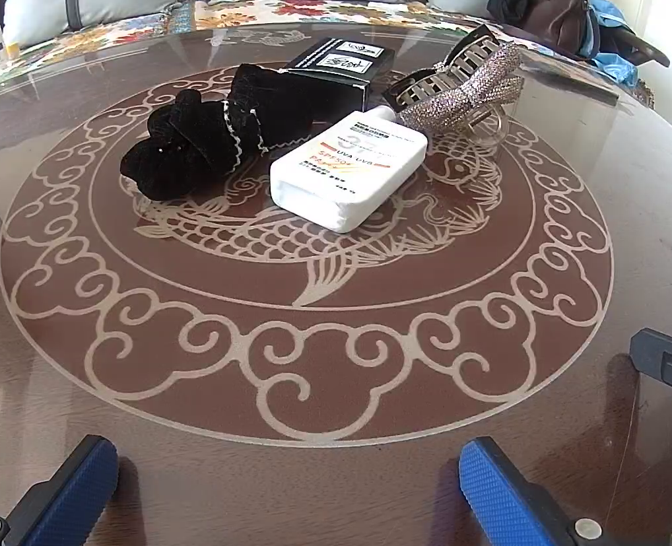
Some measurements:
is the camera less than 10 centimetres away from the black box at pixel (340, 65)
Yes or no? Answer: no
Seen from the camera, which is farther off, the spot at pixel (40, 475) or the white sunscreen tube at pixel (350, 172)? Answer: the white sunscreen tube at pixel (350, 172)
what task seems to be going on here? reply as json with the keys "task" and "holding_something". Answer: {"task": "picking up or sorting small items on a table", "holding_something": false}
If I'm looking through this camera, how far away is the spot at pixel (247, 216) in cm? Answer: 17.9 centimetres
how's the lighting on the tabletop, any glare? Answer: it's lit by soft daylight, with some shiny reflections on the glossy surface.
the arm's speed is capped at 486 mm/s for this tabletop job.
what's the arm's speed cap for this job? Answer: the arm's speed is capped at 486 mm/s.
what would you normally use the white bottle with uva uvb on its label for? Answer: protecting skin from the sun
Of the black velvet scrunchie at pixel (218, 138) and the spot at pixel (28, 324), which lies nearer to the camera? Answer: the spot at pixel (28, 324)
